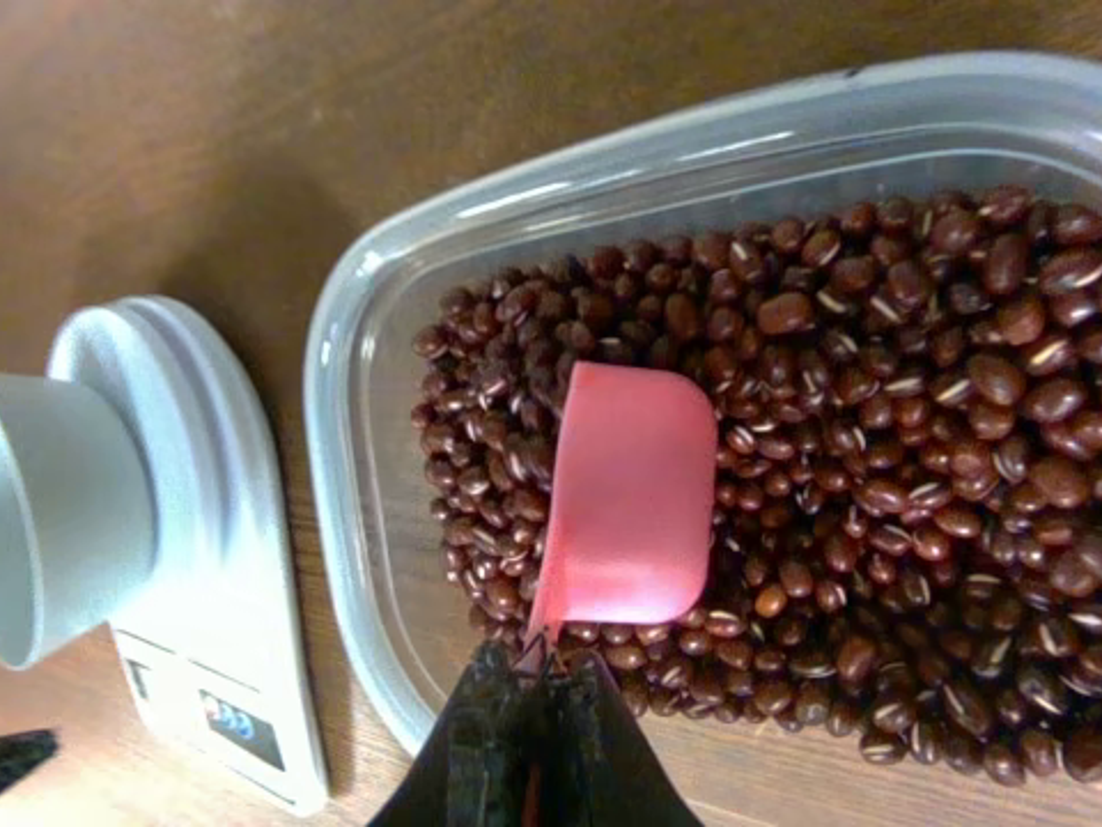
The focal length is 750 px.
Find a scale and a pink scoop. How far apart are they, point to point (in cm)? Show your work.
Scale: pixel (207, 630), depth ~ 31.7 cm
Pink scoop: pixel (621, 575), depth ~ 11.3 cm
Gap across the image ~ 17.2 cm
Depth gap = 31.7 - 11.3 = 20.4 cm
Distance = sqrt(gap across the image**2 + depth gap**2) = sqrt(17.2**2 + 20.4**2) = 26.7 cm
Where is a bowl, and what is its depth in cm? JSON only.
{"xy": [963, 122], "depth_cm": 8.2}
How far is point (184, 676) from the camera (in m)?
0.346
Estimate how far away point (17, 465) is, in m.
0.252
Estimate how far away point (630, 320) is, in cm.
14.0
